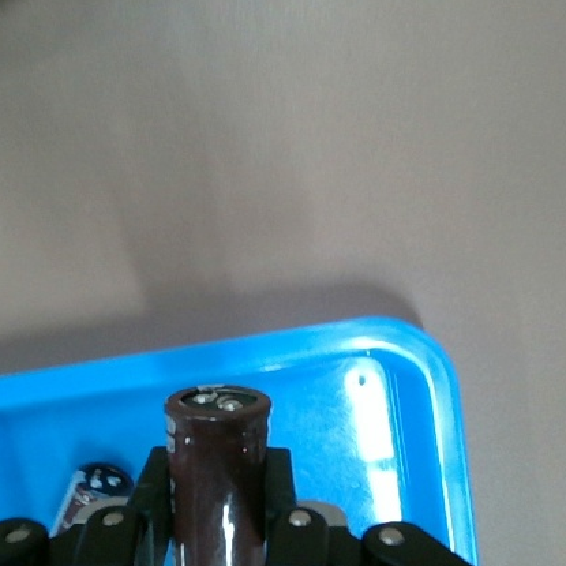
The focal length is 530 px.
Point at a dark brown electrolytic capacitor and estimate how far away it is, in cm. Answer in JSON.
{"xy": [216, 422], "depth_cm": 12.8}
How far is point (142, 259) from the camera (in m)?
0.251
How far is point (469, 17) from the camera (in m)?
0.226
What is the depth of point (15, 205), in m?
0.249
